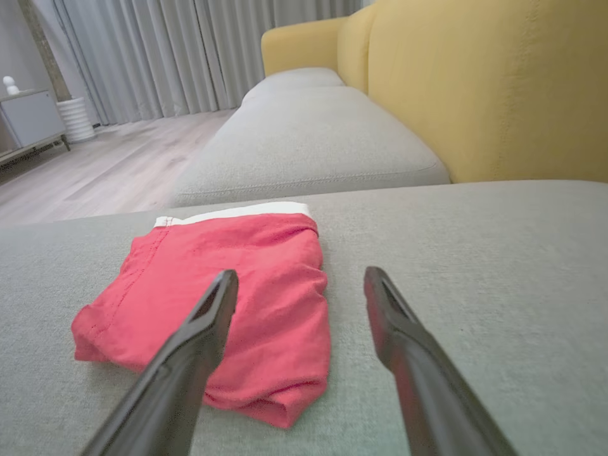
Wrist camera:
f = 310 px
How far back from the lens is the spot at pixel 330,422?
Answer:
about 6.1in
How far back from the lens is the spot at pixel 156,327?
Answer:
about 7.1in
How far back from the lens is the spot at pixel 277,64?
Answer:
about 109.2in
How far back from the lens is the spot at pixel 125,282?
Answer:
about 8.7in
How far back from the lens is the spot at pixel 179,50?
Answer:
about 130.3in
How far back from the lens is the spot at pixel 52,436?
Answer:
about 6.3in
